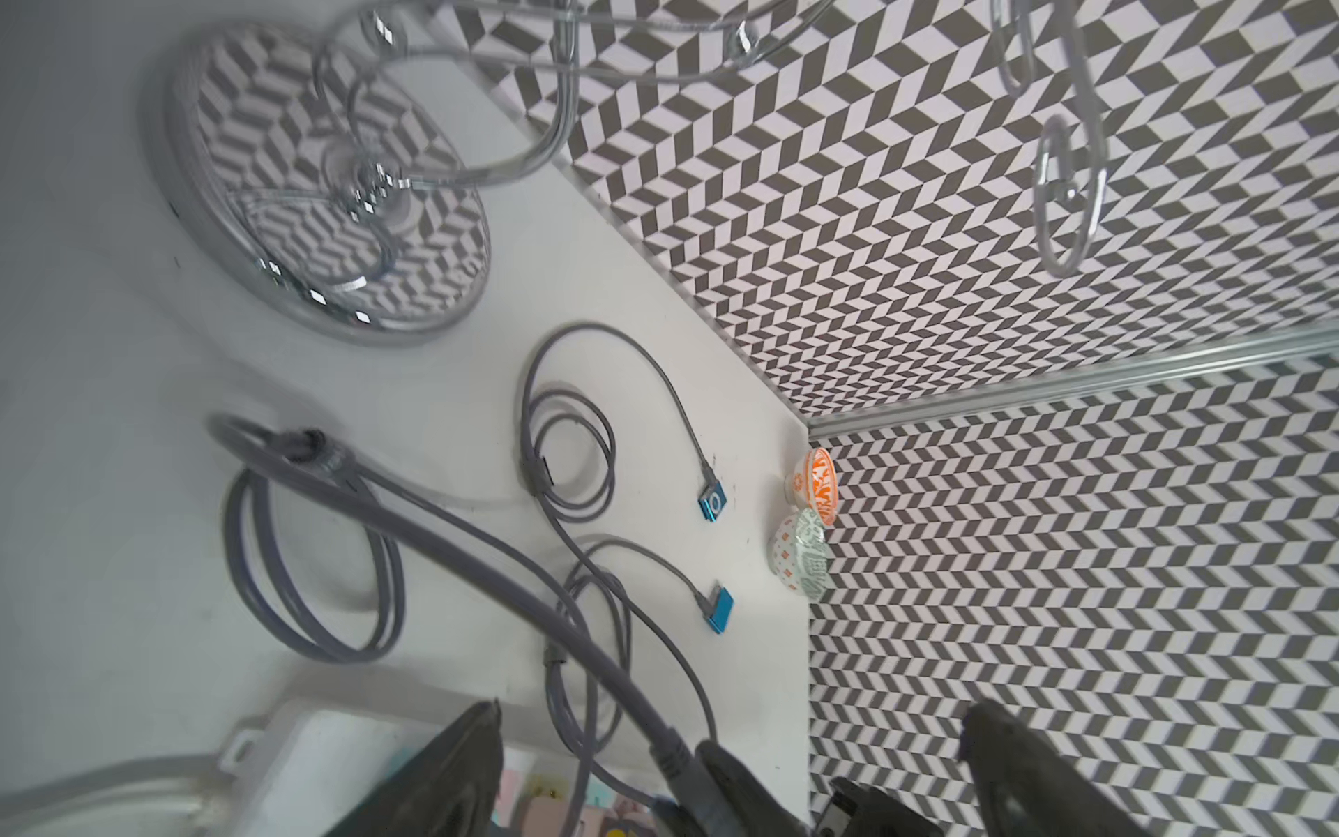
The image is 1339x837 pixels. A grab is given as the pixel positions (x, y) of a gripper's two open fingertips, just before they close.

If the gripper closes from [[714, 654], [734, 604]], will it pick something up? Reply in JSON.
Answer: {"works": false, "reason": "misses"}

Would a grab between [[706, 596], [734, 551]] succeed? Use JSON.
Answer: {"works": false, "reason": "slips"}

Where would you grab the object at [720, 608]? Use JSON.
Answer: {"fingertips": [[696, 628], [727, 580]]}

